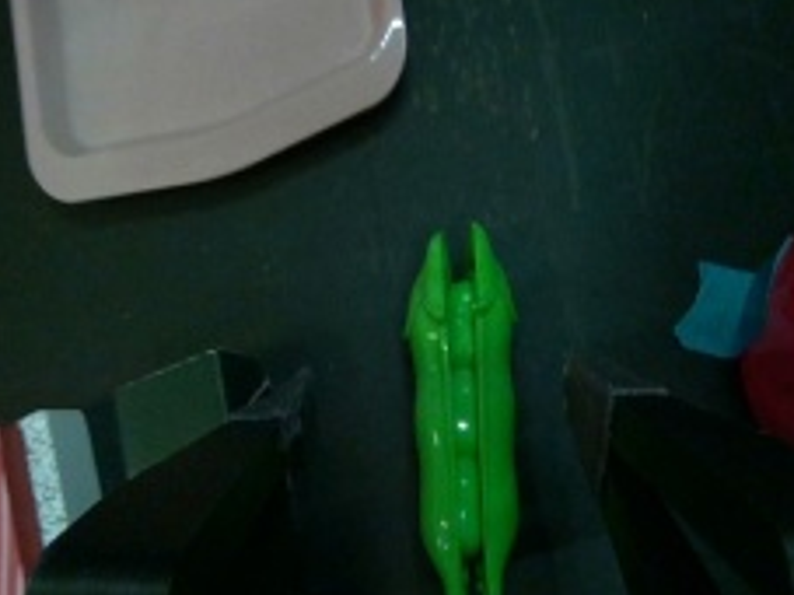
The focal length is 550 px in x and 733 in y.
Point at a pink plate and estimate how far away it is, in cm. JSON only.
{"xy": [176, 19], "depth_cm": 22.1}
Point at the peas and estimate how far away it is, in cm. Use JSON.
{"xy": [463, 439], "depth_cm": 17.2}
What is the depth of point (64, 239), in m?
0.218
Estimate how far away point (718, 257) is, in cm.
20.2
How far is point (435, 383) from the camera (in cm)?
17.6
